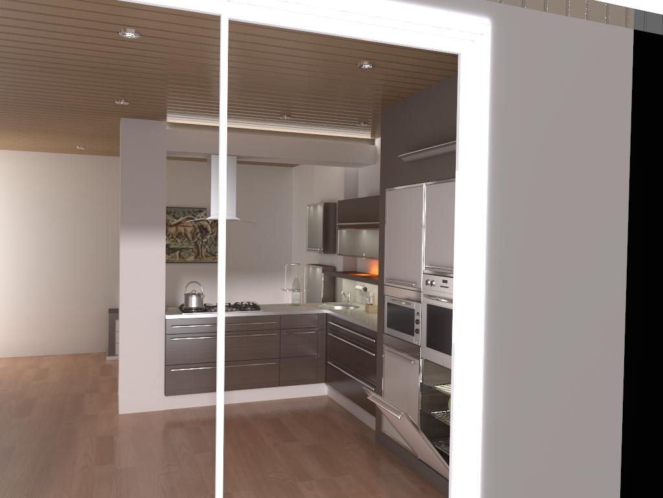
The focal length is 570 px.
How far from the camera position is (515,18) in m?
2.55

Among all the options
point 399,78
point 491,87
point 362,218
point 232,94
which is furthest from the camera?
point 362,218

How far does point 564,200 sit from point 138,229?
3859 mm

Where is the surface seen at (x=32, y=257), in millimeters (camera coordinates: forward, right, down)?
(7594, -3952, 116)

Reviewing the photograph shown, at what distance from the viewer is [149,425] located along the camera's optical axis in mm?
4965

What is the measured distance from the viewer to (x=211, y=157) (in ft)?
18.3

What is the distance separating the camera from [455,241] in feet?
8.38

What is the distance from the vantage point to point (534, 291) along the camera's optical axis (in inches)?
104

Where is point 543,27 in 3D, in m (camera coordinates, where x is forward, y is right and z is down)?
(2.61, 0.96, -1.00)

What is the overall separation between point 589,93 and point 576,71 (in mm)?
124

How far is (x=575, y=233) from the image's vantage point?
2.71 m

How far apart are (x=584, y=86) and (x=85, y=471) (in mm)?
3939

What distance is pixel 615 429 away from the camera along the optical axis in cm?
284

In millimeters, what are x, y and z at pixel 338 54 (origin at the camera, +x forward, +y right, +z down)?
(3266, 39, -1107)

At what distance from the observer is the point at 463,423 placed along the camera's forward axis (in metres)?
2.58

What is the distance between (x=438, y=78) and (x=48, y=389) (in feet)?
16.6

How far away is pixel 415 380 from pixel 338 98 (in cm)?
216

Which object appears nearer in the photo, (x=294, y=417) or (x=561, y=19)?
(x=561, y=19)

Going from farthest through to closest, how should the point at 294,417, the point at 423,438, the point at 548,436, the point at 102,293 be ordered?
the point at 102,293
the point at 294,417
the point at 423,438
the point at 548,436

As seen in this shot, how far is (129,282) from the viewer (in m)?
5.26

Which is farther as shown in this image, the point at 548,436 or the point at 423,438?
the point at 423,438

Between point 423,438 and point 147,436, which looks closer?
point 423,438

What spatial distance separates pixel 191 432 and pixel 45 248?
417 cm
